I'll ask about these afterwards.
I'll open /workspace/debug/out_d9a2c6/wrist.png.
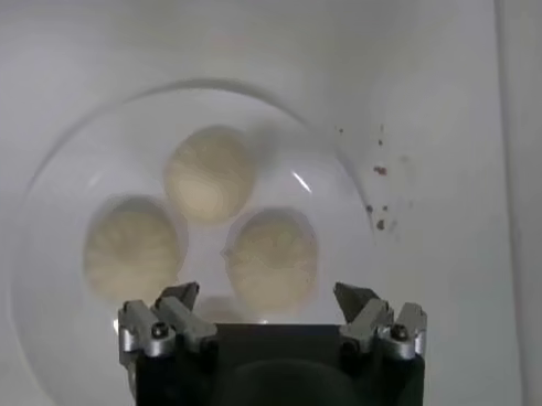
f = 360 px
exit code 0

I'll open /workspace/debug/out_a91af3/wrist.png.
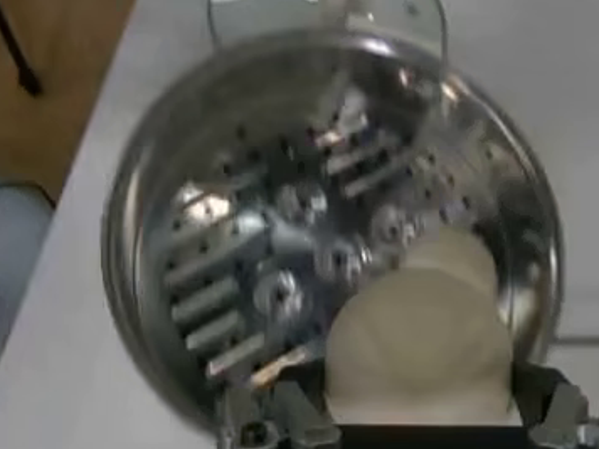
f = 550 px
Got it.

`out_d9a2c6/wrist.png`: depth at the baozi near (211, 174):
0.33 m
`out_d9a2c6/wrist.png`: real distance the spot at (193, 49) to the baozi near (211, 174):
0.12 m
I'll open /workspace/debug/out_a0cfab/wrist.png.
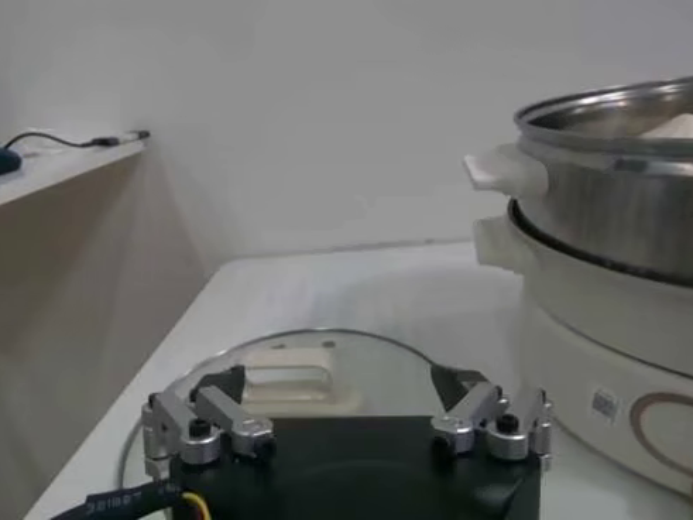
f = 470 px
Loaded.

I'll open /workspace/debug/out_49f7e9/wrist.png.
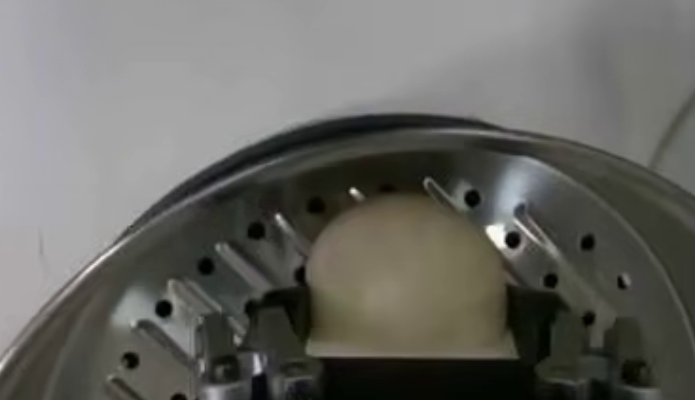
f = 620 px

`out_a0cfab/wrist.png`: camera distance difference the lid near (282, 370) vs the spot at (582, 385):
0.07 m
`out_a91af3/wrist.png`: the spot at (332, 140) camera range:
0.45 m
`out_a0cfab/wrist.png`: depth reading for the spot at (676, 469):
0.28 m
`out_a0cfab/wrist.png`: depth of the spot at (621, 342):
0.28 m
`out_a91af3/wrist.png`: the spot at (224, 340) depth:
0.39 m
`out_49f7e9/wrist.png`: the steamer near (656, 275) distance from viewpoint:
0.26 m
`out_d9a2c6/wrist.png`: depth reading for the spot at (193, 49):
0.34 m
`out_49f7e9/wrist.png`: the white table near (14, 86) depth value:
0.36 m
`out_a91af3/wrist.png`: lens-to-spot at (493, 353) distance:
0.21 m
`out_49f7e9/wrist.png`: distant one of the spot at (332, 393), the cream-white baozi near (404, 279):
the cream-white baozi near (404, 279)
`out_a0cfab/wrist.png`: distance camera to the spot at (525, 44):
0.61 m
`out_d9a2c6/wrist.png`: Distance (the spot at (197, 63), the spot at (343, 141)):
0.16 m
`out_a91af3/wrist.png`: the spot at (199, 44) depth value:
0.64 m
